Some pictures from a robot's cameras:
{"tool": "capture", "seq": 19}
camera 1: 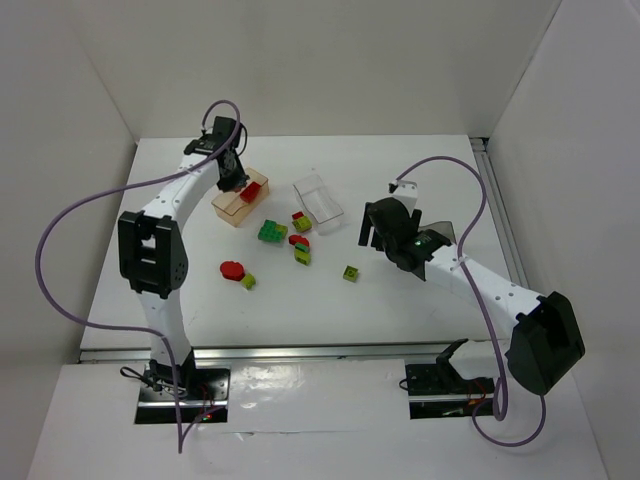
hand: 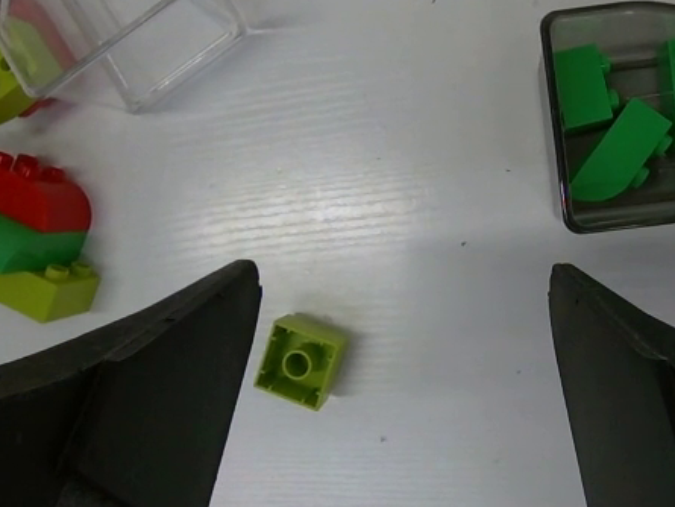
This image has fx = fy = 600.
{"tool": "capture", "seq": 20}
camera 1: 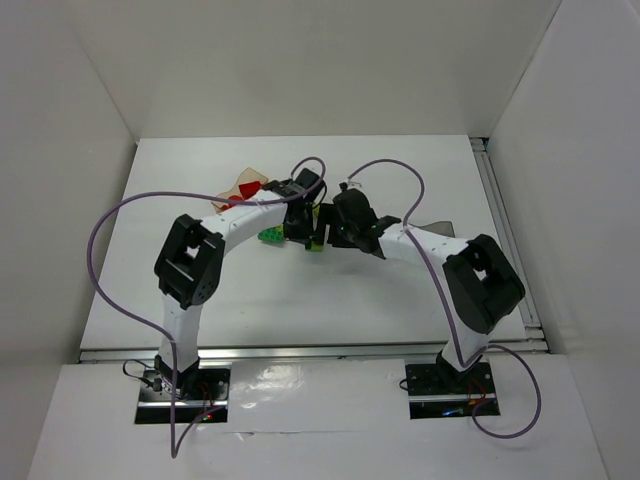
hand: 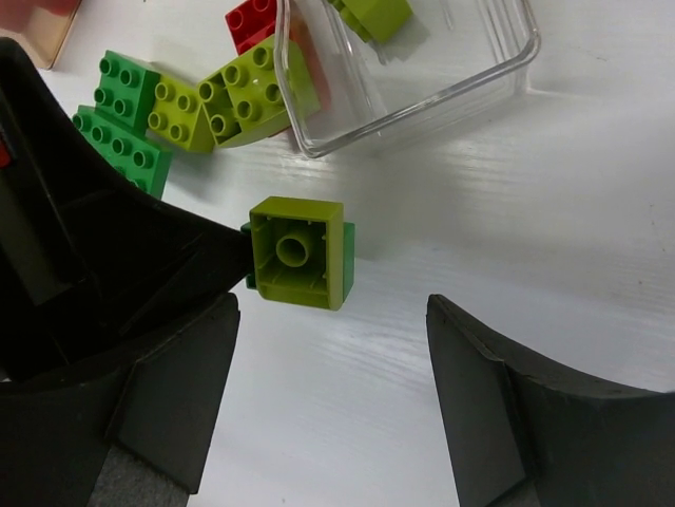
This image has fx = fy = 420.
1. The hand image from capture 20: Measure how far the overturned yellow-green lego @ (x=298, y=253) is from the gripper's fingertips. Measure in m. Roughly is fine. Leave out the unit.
0.03
